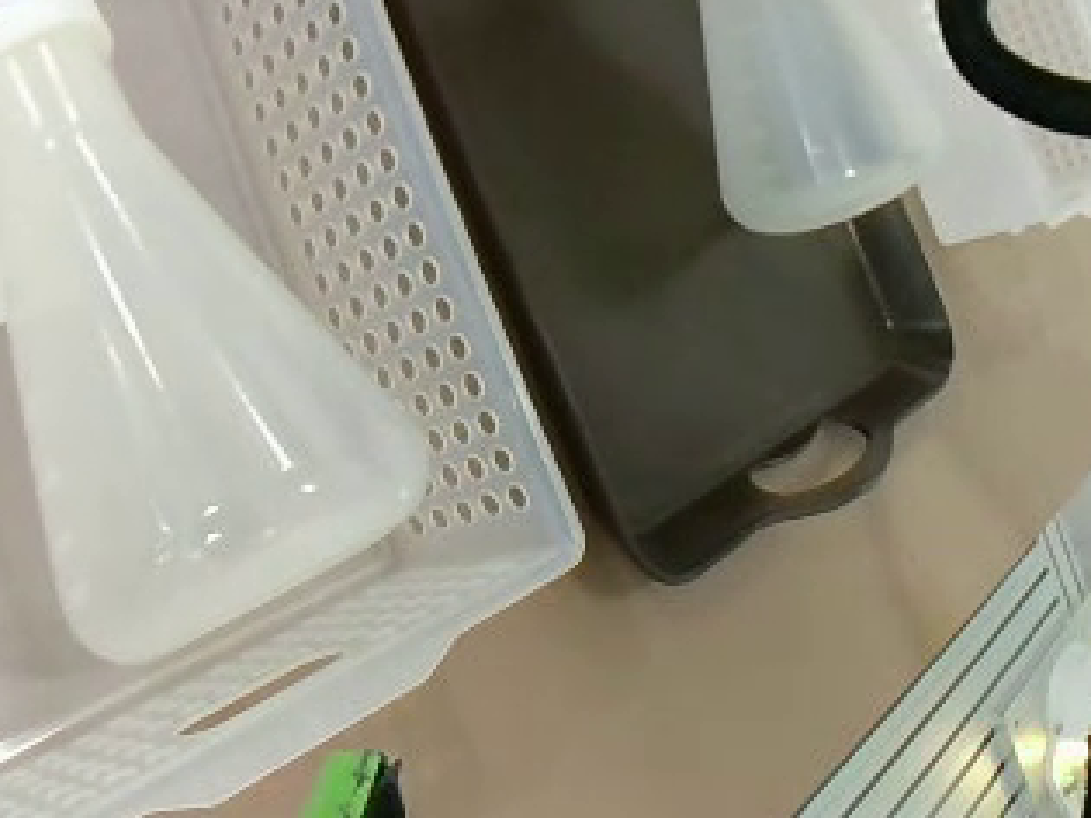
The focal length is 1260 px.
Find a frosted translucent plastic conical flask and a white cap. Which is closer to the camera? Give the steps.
Frosted translucent plastic conical flask: at (826, 136), depth ~ 47.7 cm
White cap: at (43, 8), depth ~ 28.4 cm
Comparison: 28.4 < 47.7
Answer: white cap
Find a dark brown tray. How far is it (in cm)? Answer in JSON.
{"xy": [694, 344], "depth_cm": 53.8}
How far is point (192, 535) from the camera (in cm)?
27.4
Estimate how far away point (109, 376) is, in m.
0.275
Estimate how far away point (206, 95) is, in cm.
38.2
